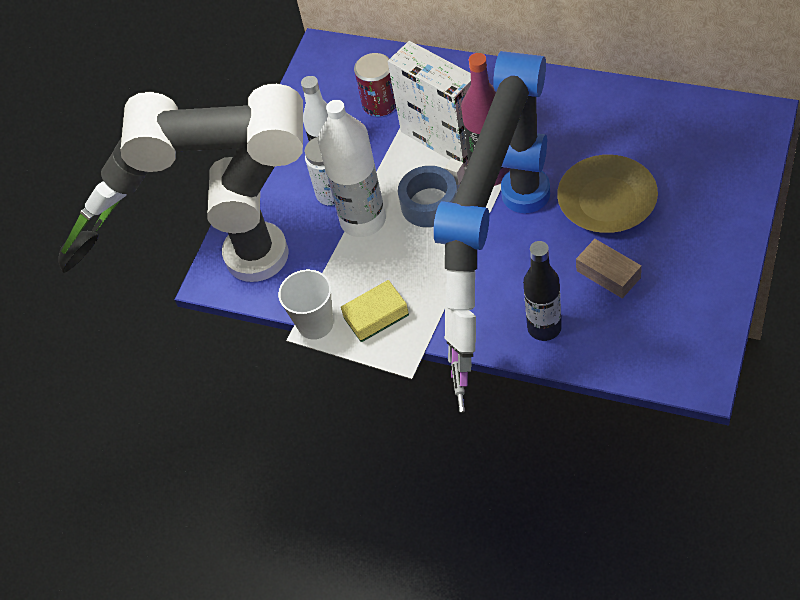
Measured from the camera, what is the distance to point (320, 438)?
3.22 m

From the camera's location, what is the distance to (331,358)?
131.60 inches

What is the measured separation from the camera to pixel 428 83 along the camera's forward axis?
2373 millimetres

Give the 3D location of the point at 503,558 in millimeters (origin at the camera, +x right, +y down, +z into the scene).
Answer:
(235, 586, 2985)

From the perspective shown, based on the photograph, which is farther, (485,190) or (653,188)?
(653,188)

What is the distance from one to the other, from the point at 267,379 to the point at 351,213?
103.8 centimetres

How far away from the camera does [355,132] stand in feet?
7.38

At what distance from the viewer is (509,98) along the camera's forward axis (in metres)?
2.17

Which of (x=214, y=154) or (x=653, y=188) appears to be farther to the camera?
(x=214, y=154)

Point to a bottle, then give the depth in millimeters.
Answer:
(542, 295), 2161 millimeters

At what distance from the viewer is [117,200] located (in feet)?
7.66

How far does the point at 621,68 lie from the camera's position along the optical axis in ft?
8.50

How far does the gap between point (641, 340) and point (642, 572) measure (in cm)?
87.0

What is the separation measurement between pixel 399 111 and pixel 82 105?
68.38 inches

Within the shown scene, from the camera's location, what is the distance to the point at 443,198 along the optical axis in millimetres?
2413

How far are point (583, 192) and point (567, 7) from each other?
0.36 meters

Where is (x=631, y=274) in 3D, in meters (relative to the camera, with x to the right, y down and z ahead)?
(0.402, -0.044, 2.284)
